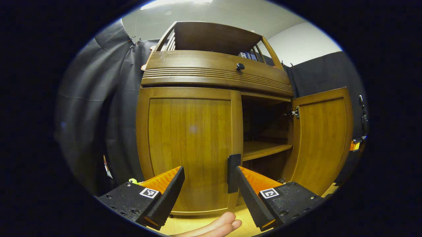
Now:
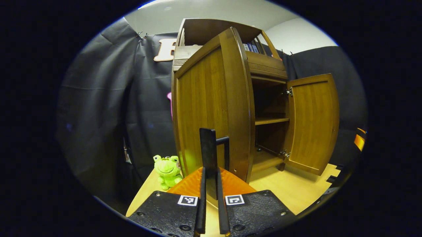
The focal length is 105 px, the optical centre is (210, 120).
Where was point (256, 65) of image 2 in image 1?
[256, 77]
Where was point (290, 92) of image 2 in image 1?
[297, 112]
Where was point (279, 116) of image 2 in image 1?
[278, 141]
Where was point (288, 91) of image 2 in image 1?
[293, 112]
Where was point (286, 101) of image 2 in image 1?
[289, 124]
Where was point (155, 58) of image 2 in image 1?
[142, 67]
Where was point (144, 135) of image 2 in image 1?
[125, 152]
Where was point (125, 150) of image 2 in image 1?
[105, 164]
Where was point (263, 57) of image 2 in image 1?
[265, 67]
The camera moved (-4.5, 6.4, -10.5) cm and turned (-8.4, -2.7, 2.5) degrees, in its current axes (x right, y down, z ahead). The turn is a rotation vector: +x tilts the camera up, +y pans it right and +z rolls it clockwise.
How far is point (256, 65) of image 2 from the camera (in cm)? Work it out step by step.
Same point in image 1: (256, 77)
Lens distortion: too large to triangulate
Estimated depth: about 36.2 cm
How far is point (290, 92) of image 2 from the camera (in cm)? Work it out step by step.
Same point in image 1: (297, 112)
Lens distortion: too large to triangulate
Estimated depth: about 38.8 cm
